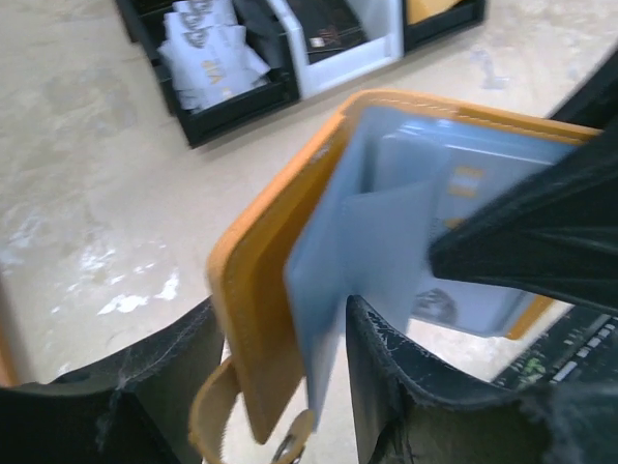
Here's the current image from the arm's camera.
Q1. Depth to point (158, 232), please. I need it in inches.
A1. Close to 14.7 in.

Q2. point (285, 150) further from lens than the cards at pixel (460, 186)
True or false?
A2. true

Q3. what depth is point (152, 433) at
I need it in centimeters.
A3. Depth: 7.3 cm.

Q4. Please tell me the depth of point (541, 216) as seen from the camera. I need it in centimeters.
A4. About 10.7 cm from the camera.

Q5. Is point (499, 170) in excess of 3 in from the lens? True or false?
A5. true

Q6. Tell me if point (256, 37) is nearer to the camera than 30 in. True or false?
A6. true

